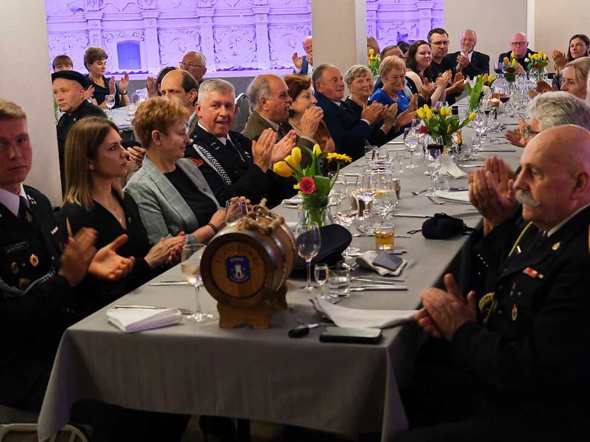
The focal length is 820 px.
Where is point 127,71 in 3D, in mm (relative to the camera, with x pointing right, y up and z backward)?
(-2920, 2614, -14394)

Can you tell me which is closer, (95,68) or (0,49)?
(0,49)

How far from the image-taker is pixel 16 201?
272 cm

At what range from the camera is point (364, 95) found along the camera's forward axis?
23.0 ft

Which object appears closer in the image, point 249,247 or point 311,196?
point 249,247

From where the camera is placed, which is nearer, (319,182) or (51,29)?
(319,182)

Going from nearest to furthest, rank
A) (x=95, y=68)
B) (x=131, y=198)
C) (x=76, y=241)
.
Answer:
(x=76, y=241) < (x=131, y=198) < (x=95, y=68)

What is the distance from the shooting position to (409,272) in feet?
8.82

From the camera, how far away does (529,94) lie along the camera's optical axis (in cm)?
845

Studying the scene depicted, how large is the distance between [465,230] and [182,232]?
1171mm

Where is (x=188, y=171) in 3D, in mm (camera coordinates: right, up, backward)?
(-517, 239, -3984)

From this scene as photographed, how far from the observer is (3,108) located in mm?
2796

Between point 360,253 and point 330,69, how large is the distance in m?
3.86

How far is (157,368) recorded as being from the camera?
221 centimetres

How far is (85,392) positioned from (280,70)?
41.4 feet

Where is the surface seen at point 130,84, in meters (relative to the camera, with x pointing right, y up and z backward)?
(-2.84, 2.37, -14.24)

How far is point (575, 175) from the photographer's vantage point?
2.06m

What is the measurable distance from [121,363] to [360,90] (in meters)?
5.09

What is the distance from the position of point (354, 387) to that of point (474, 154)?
3.54m

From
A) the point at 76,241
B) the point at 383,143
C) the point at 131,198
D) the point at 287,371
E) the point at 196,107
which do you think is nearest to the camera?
the point at 287,371

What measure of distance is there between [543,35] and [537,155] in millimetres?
14135

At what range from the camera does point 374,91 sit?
8.23 m

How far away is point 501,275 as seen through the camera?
7.47 feet
